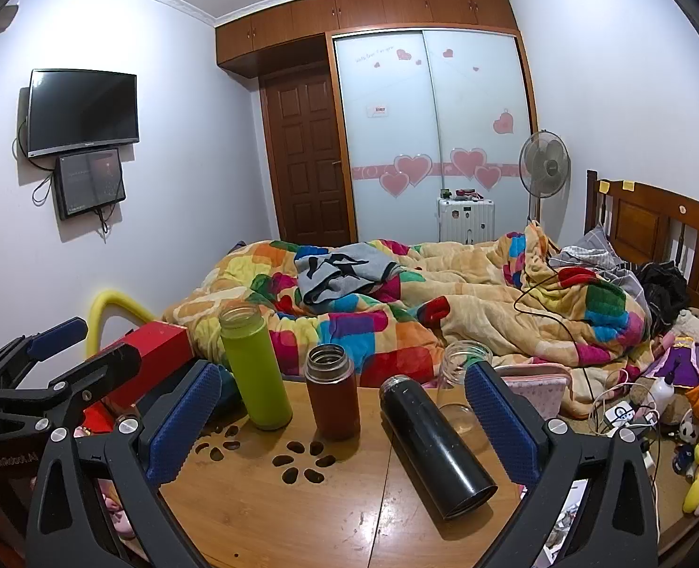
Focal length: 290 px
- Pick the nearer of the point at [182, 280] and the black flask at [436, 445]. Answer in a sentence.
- The nearer one is the black flask at [436, 445].
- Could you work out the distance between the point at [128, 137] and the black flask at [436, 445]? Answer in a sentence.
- They're about 178.2 cm apart.
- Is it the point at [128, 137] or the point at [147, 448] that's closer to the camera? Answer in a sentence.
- The point at [147, 448] sits closer.
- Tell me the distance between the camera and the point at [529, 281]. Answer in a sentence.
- The camera is 79.5 cm from the point at [529, 281].
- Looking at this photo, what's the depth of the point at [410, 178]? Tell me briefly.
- Close to 211.0 cm.
